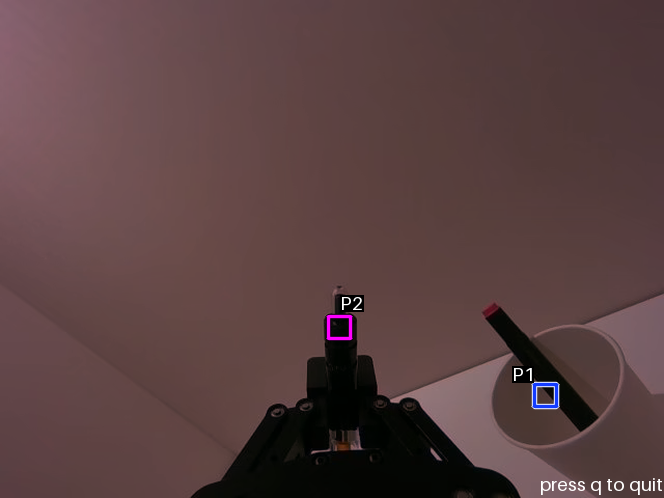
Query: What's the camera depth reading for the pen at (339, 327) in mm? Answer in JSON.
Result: {"result_mm": 148}
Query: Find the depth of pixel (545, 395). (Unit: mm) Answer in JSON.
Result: {"result_mm": 289}
